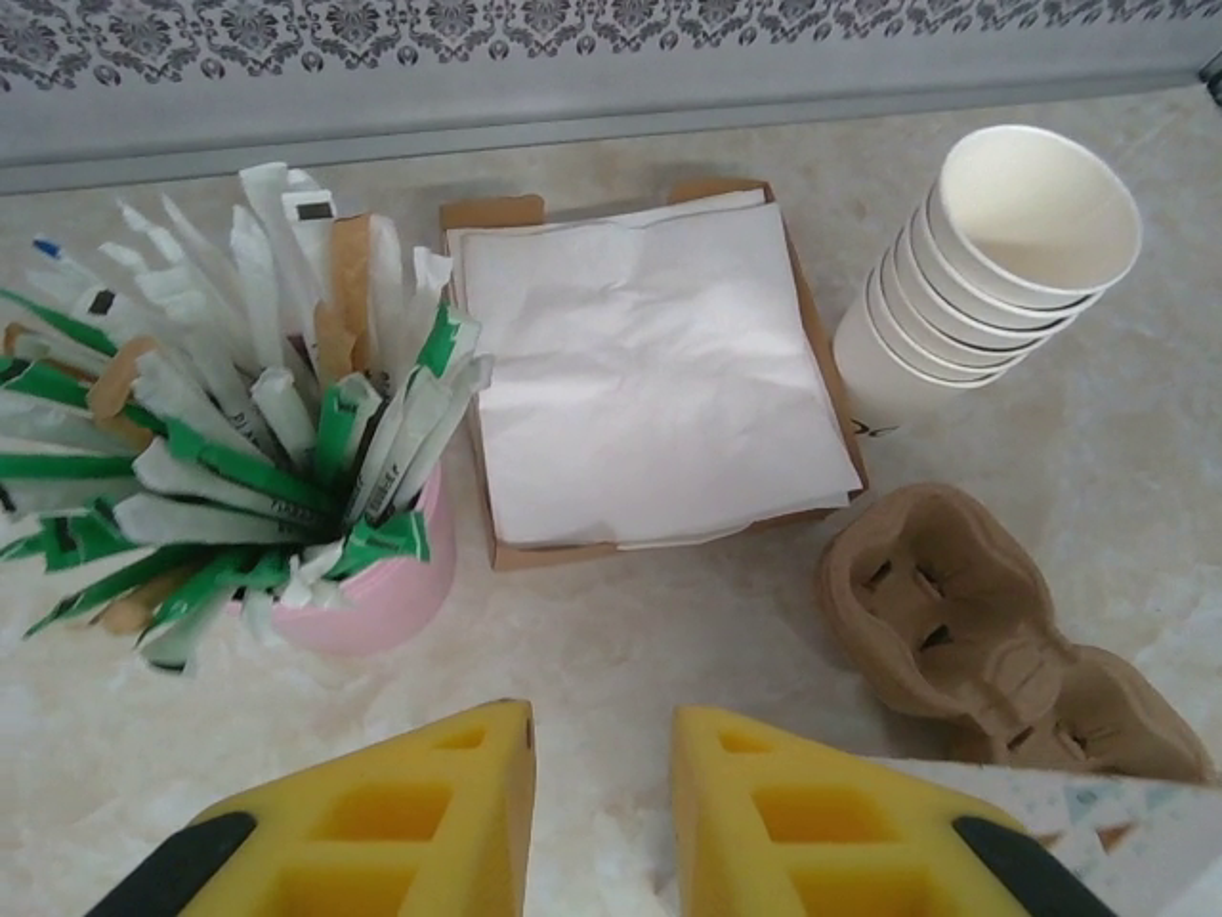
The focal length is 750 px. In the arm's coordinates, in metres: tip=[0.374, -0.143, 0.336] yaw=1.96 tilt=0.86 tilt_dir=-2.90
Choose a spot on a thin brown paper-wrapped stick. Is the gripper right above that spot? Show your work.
Thin brown paper-wrapped stick: at (350, 234)
Where the gripper would land: (498, 764)
Offset right in the image ~ -0.063 m
Offset up in the image ~ 0.151 m
Image right, in the arm's axes = (cos(yaw), sin(yaw)) = (cos(1.96), sin(1.96)) = (-0.379, 0.925)
Image up, in the arm's axes = (-sin(yaw), cos(yaw)) = (-0.925, -0.379)
Move = offset right * image right + offset up * image up = -0.063 * (-0.379, 0.925) + 0.151 * (-0.925, -0.379) = (-0.116, -0.116) m
Target = tip + move = (0.374, -0.143) + (-0.116, -0.116) = (0.258, -0.259) m
Distance to move = sqrt((-0.116)**2 + (-0.116)**2) = 0.164 m
Lined up (within 0.02 m)? 0.164 >= 0.02, so no
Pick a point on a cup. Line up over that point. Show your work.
Cup: at (1037, 224)
Where the gripper would land: (498, 764)
Offset right in the image ~ 0.223 m
Offset up in the image ~ 0.227 m
Image right, in the arm's axes = (cos(yaw), sin(yaw)) = (cos(1.96), sin(1.96)) = (-0.379, 0.925)
Image up, in the arm's axes = (-sin(yaw), cos(yaw)) = (-0.925, -0.379)
Move = offset right * image right + offset up * image up = 0.223 * (-0.379, 0.925) + 0.227 * (-0.925, -0.379) = (-0.294, 0.120) m
Target = tip + move = (0.374, -0.143) + (-0.294, 0.120) = (0.080, -0.023) m
Distance to move = sqrt((-0.294)**2 + 0.120**2) = 0.318 m
Already lined up (within 0.02 m)? 0.318 >= 0.02, so no
